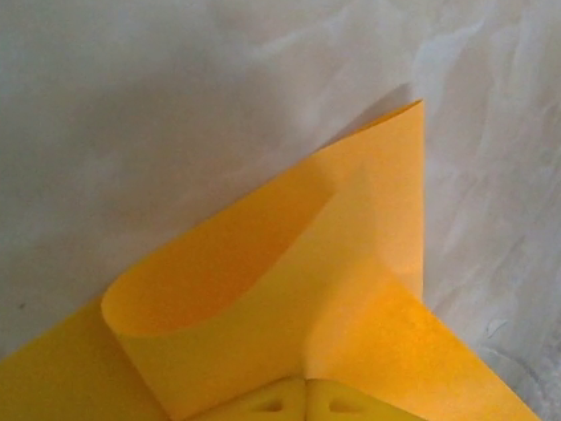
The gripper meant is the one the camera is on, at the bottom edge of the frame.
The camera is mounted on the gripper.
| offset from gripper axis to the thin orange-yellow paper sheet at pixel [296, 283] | Left by 0cm; up by 3cm |
